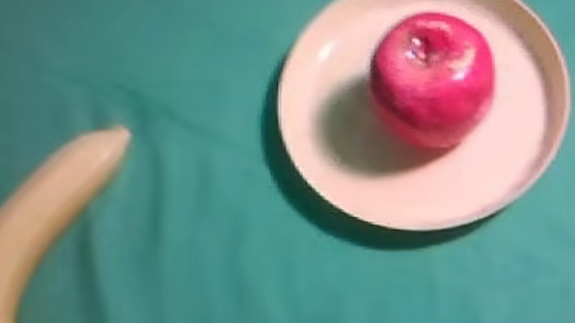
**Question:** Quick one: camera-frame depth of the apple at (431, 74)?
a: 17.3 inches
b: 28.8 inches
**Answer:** a

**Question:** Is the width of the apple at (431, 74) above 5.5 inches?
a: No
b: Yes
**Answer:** a

